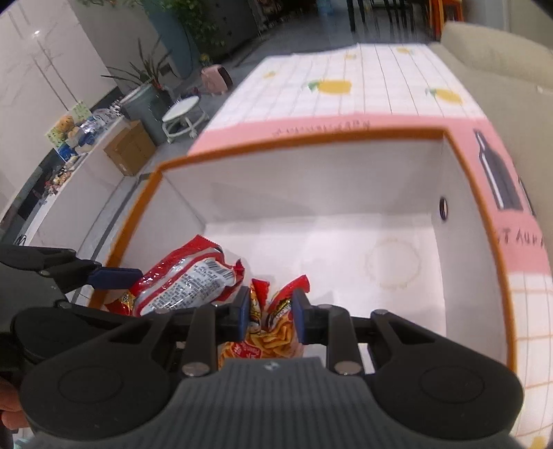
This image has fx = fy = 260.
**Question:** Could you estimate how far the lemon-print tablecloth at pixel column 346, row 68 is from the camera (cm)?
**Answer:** 53.2 centimeters.

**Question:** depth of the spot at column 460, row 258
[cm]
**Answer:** 16.4 centimeters.

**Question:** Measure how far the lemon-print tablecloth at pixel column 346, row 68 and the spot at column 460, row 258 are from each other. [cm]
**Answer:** 56.7 centimeters.

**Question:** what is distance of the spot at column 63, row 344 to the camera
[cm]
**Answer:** 8.0 centimeters.

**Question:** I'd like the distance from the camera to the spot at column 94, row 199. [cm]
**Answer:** 129.4 centimeters.

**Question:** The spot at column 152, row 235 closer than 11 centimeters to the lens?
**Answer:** No.

